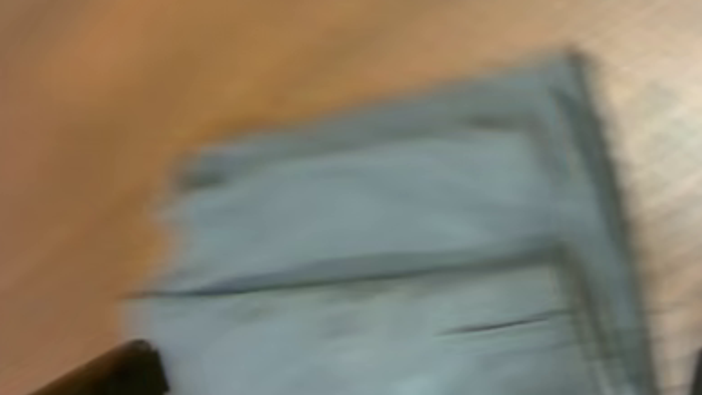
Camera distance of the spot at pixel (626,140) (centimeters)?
21.7 cm
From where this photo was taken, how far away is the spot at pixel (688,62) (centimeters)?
20.2 cm
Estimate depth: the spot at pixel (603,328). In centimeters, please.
22.4 cm
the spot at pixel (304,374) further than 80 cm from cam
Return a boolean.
False
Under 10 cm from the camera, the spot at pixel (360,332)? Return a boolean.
False
